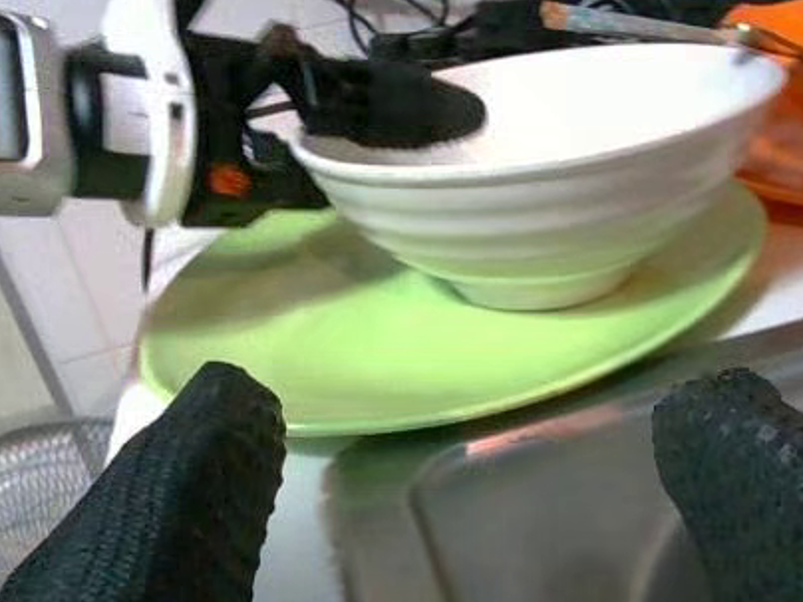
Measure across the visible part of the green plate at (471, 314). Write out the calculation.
Actual size ≈ 19.9 cm
Edges: (144, 333), (719, 301)
Apparent size = √((719 - 144)² + (333 - 301)²) = 576 px
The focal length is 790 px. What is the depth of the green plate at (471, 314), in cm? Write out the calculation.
Depth = focal length · actual size / apparent size = 790 · 19.9 / 576 = 27.3 cm
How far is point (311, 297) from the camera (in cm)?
31.5
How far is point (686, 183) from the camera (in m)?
0.212
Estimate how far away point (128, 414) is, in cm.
27.1
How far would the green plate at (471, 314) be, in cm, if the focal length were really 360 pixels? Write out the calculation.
Depth = focal length · actual size / apparent size = 360 · 19.9 / 576 = 12.4 cm
